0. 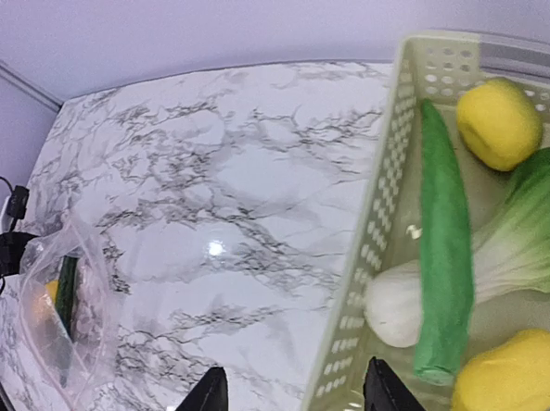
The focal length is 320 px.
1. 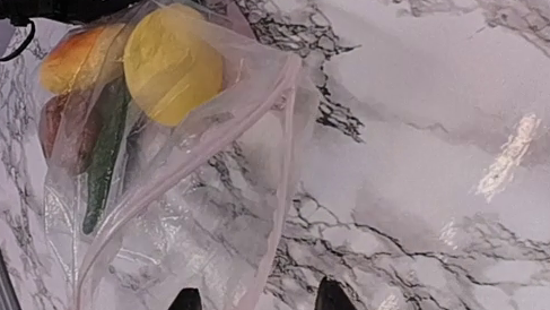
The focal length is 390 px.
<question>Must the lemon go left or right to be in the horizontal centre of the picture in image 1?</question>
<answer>right</answer>
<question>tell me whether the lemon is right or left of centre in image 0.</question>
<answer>right</answer>
